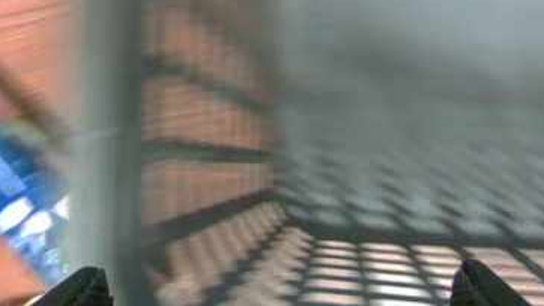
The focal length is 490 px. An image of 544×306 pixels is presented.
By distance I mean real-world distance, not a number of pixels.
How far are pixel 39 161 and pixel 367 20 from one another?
11.70 inches

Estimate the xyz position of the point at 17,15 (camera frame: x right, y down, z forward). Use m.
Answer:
(-0.258, -0.139, 0.468)

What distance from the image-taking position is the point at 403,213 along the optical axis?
38.5 cm

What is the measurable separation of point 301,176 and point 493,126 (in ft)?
0.49

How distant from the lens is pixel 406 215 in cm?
38.4

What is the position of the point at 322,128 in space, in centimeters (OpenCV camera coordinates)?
(3.9, -2.0, 39.3)

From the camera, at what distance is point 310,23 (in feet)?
1.30

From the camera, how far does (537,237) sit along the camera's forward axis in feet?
1.23

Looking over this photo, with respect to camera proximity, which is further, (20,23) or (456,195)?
(20,23)

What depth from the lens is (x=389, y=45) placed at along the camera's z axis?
1.282ft

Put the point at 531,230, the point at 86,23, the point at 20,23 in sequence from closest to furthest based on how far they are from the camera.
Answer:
the point at 86,23 → the point at 531,230 → the point at 20,23

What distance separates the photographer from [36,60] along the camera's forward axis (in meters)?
0.46

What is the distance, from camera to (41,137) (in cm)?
44.6

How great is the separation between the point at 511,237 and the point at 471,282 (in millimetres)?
330

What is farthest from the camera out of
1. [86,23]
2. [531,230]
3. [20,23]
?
[20,23]

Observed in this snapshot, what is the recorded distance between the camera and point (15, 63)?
0.47 m

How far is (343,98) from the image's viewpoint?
1.288 feet

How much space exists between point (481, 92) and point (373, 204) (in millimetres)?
120

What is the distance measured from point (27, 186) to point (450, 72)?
0.35m

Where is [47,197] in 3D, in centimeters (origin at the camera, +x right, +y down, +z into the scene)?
(-18.3, 3.6, 38.7)

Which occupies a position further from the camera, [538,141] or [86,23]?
[538,141]

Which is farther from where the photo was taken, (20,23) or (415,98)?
(20,23)

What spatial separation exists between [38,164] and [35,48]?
0.14 metres
